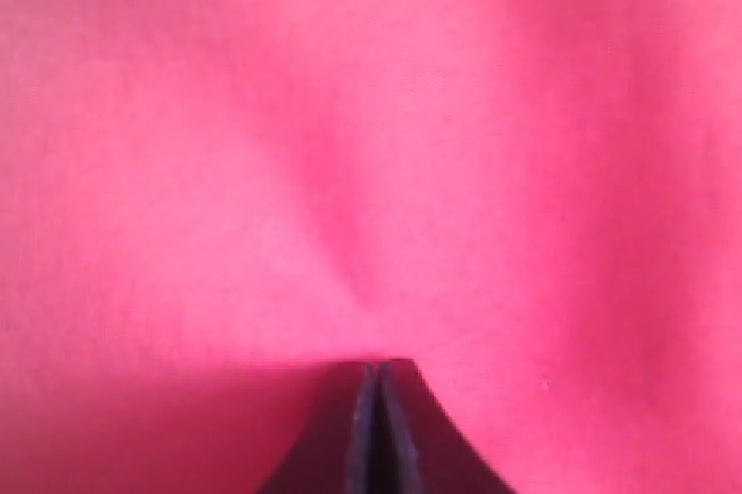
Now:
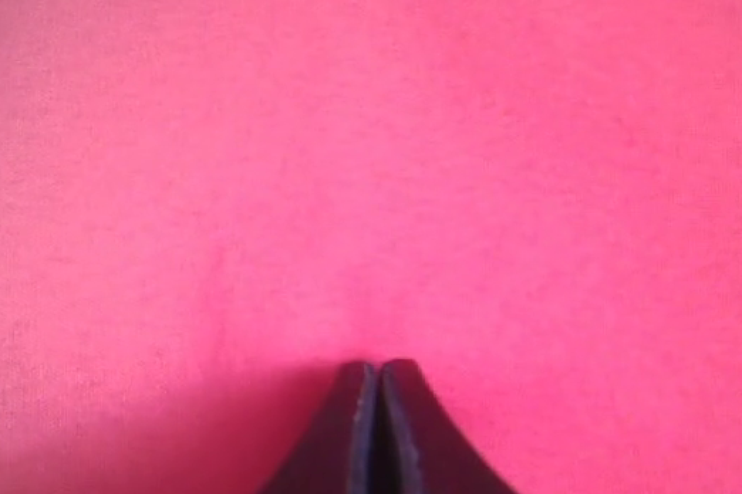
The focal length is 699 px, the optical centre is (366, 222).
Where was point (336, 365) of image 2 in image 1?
moved
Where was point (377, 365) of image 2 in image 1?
moved
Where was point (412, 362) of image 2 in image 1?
moved
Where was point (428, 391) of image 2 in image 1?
on the gripper
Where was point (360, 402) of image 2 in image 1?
on the gripper
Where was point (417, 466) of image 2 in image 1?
on the gripper
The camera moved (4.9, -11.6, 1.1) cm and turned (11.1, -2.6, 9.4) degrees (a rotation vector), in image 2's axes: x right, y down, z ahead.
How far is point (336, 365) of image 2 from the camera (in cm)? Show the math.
In image 1: it moved, so can't triangulate
Estimated depth ≈ 11.4 cm
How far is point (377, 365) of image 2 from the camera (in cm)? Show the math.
In image 1: it moved, so can't triangulate
Estimated depth ≈ 11.4 cm
